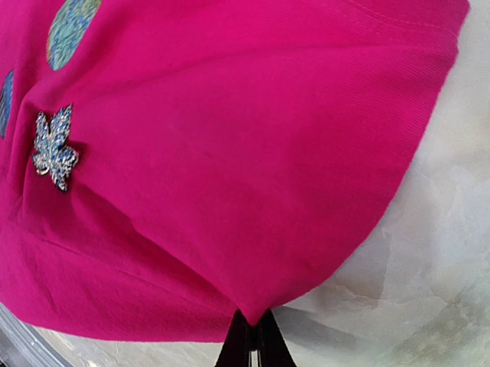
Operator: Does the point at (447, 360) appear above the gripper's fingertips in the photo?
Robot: no
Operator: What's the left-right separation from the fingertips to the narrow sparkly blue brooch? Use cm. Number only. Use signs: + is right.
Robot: -9.2
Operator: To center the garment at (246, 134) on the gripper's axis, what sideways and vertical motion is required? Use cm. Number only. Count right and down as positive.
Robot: -0.1, -6.8
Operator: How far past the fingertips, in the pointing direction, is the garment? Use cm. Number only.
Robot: 1.5
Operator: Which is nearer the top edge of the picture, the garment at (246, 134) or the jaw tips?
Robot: the garment at (246, 134)
